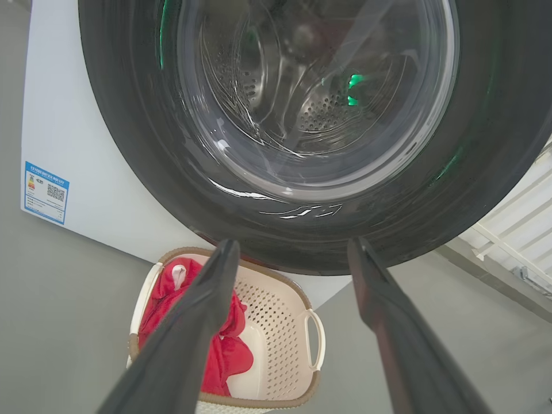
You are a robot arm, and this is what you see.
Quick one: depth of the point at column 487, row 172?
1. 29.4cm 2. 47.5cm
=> 1
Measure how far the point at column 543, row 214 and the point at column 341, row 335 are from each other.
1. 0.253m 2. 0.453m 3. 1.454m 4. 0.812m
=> 3
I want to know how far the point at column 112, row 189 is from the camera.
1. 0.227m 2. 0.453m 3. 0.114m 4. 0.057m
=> 2
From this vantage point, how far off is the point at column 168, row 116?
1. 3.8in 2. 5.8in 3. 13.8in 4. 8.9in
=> 3
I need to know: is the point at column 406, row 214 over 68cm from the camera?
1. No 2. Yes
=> 1
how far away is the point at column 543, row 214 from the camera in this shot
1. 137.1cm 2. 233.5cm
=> 1
